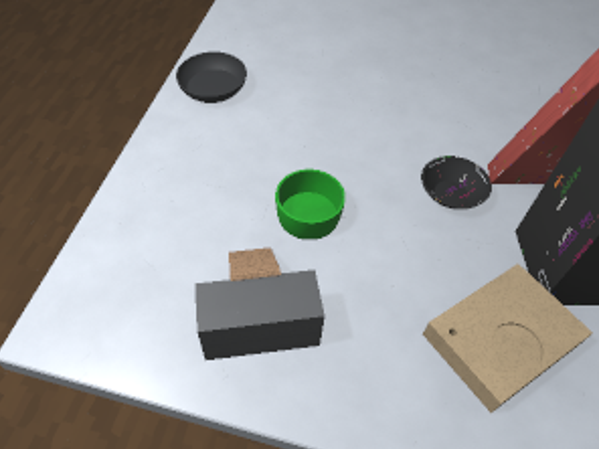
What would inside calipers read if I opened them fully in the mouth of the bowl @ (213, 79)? 0.097 m
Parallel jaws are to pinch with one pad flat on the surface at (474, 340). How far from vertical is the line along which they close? 0°
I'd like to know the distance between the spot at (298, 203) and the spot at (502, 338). 0.272 m
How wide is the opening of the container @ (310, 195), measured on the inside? 0.074 m
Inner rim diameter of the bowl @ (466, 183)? 0.077 m
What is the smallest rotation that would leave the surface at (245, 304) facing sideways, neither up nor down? 90°
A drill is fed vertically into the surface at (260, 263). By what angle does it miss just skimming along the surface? 47°
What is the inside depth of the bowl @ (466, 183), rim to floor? 0.023 m
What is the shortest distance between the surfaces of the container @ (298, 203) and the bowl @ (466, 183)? 0.099 m
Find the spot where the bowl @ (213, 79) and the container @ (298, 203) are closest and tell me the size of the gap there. 0.177 m
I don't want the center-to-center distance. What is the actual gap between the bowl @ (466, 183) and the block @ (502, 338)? 0.084 m
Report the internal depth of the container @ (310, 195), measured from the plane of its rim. 0.036 m
